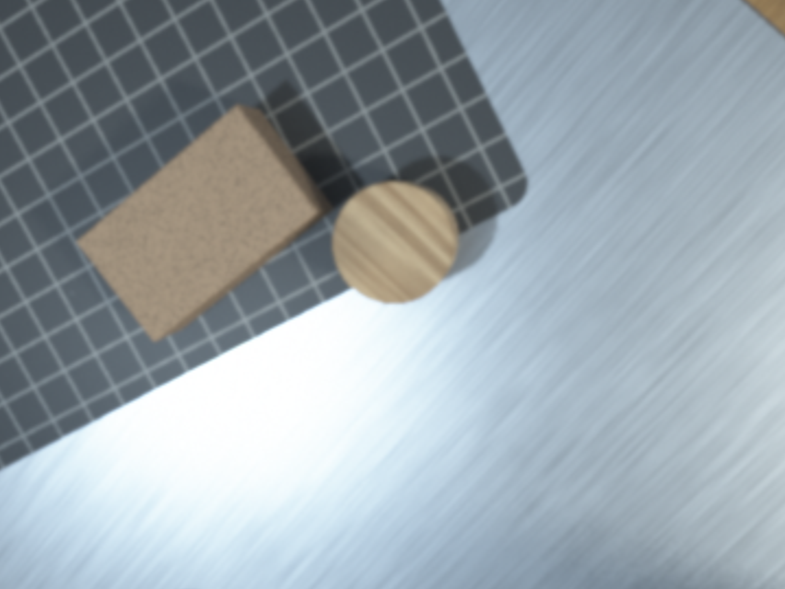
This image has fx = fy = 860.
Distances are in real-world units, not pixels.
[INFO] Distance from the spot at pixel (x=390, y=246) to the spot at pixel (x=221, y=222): 2.7 inches
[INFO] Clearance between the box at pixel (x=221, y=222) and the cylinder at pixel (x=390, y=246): 0.3 inches
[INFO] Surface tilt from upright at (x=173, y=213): 90 degrees
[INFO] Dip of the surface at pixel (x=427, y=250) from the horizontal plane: 0 degrees
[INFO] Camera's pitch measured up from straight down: 11 degrees
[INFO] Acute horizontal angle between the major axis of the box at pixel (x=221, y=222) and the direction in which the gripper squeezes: 38 degrees
